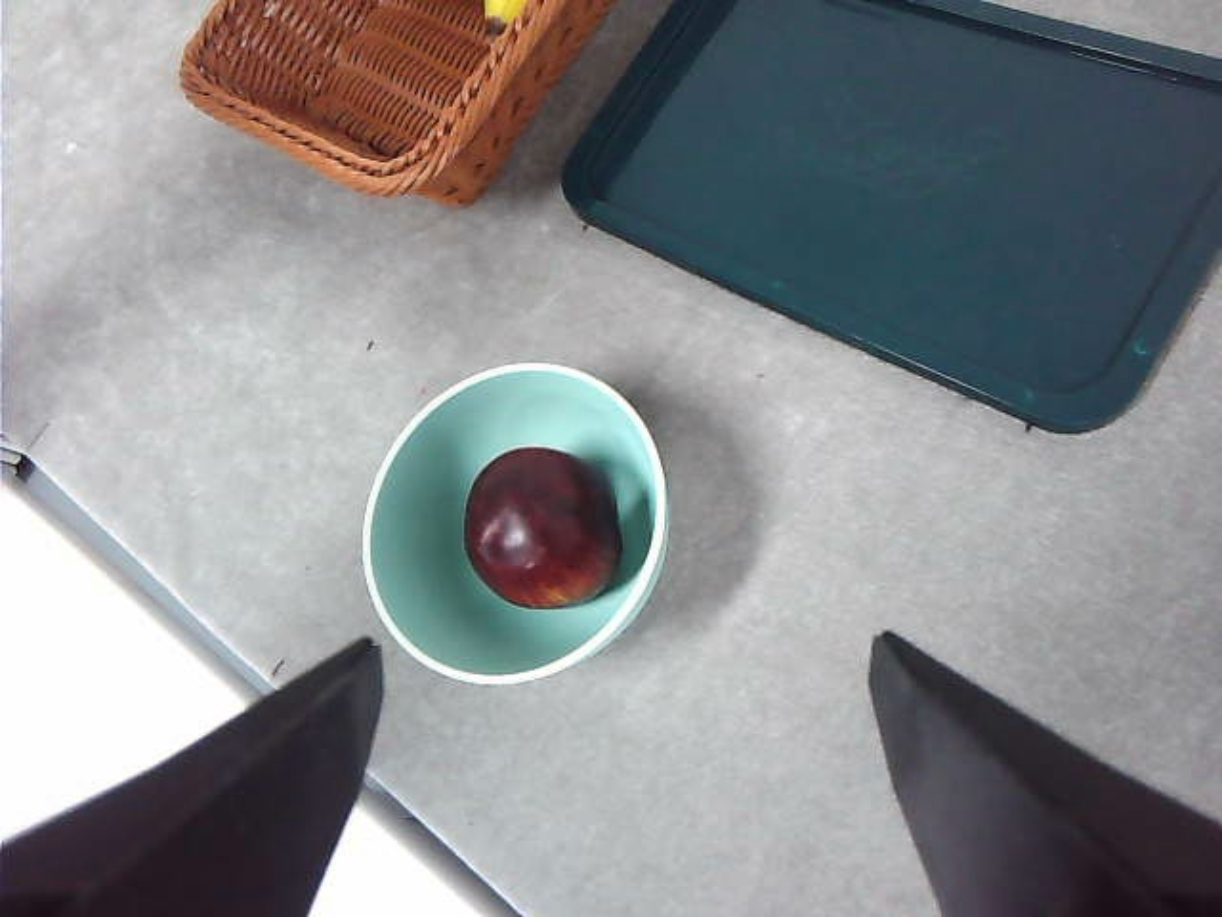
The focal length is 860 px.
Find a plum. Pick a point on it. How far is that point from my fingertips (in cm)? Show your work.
Where the fingertips would meet: pixel (633, 663), depth ≈ 12.3 cm
Plum: pixel (543, 528), depth ≈ 30.5 cm
Ahead = object depth - fingertip depth = 30.5 - 12.3 = 18.2 cm
Right of the fingertips ≈ -3.1 cm
Down from the fingertips ≈ -0.4 cm
Total distance = √(ahead² + right² + down²) = √(18.2² + (-3.1)² + (-0.4)²) = 18.5 cm
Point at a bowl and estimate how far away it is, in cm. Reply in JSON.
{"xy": [424, 543], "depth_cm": 34.4}
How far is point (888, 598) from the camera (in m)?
0.317
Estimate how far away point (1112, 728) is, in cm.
28.3
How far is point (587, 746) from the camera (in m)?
0.334
